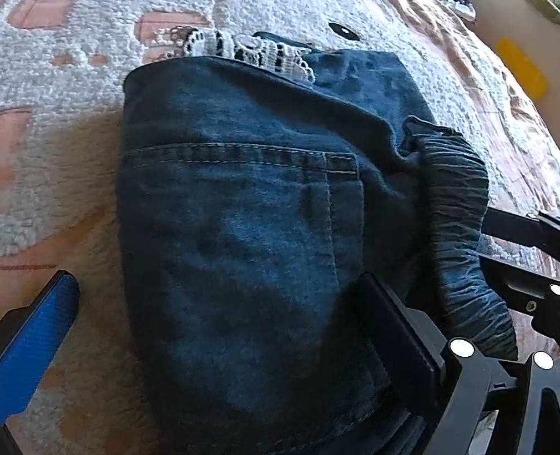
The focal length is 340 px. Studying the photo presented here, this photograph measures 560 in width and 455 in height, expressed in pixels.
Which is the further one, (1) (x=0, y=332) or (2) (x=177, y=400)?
(2) (x=177, y=400)

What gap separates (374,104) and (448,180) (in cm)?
7.1

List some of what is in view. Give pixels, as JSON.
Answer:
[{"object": "white lace hem", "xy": [247, 48]}]

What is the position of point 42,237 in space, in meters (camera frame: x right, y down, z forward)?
(-0.086, 0.006, 0.104)

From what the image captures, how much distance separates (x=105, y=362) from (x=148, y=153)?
75 millimetres

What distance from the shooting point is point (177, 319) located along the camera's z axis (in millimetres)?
91

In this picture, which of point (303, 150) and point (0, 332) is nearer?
point (0, 332)

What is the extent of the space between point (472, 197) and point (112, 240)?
5.47 inches

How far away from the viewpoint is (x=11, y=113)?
4.55 inches

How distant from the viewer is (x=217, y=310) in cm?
9.4

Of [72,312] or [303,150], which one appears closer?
[72,312]

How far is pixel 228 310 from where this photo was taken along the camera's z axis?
9.4cm

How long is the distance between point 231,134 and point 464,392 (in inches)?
4.05

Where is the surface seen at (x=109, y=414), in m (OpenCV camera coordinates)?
(-0.055, 0.068, 0.096)

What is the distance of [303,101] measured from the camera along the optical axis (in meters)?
0.129

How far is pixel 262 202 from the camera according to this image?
0.108 metres

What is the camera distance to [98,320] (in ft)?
0.342

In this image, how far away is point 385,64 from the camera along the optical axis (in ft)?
0.638
